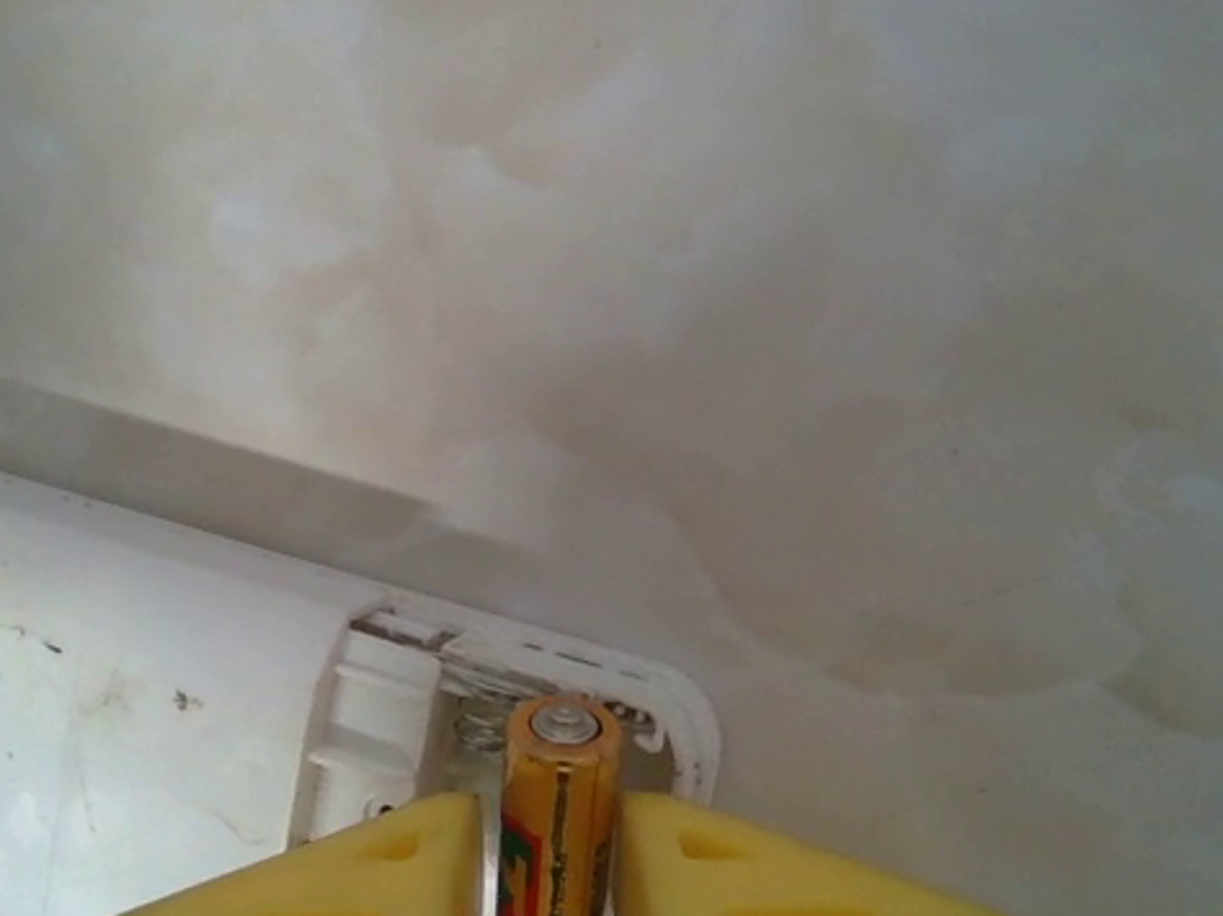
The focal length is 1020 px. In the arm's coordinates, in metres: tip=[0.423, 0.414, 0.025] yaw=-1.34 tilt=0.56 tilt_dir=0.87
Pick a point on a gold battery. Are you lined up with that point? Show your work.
Gold battery: pixel (561, 793)
Going straight down, the gripper lands at: (554, 843)
Error right in the picture ≈ 0.003 m
Error up in the picture ≈ 0.008 m
Picture right, in the arm's axes = (cos(yaw), sin(yaw)) = (cos(-1.34), sin(-1.34)) = (0.229, -0.973)
Picture up, in the arm's axes = (-sin(yaw), cos(yaw)) = (0.973, 0.229)
Move = error right * picture right + error up * picture up = 0.003 * (0.229, -0.973) + 0.008 * (0.973, 0.229) = (0.008, -0.001) m
Goal = tip + move = (0.423, 0.414) + (0.008, -0.001) = (0.431, 0.413) m
Distance to move = sqrt(0.008^2 + (-0.001)^2) = 0.008 m
Lined up (within 0.02 m)? 0.008 < 0.02, so yes
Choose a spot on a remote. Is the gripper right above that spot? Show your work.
Remote: pixel (138, 695)
Going straight down, the gripper lands at: (554, 843)
Error right in the picture ≈ -0.042 m
Error up in the picture ≈ 0.012 m
Picture right, in the arm's axes = (cos(yaw), sin(yaw)) = (cos(-1.34), sin(-1.34)) = (0.229, -0.973)
Picture up, in the arm's axes = (-sin(yaw), cos(yaw)) = (0.973, 0.229)
Move = error right * picture right + error up * picture up = -0.042 * (0.229, -0.973) + 0.012 * (0.973, 0.229) = (0.002, 0.044) m
Goal = tip + move = (0.423, 0.414) + (0.002, 0.044) = (0.425, 0.458) m
Distance to move = sqrt(0.002^2 + 0.044^2) = 0.044 m
Lined up (within 0.02 m)? 0.044 >= 0.02, so no
